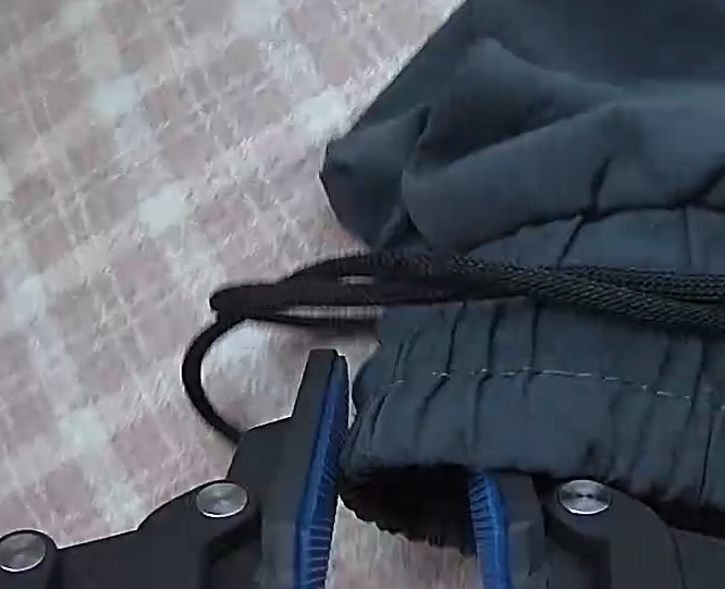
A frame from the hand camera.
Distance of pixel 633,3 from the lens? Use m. Around 0.127 metres.
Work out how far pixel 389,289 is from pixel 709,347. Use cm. Around 5.2 centimetres.
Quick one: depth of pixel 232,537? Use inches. Close to 3.0 inches.
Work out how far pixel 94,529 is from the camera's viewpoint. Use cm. I'd estimate 13.2 centimetres.
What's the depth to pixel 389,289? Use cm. It's roughly 11.0 centimetres from the lens.
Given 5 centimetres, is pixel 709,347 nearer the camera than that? Nope
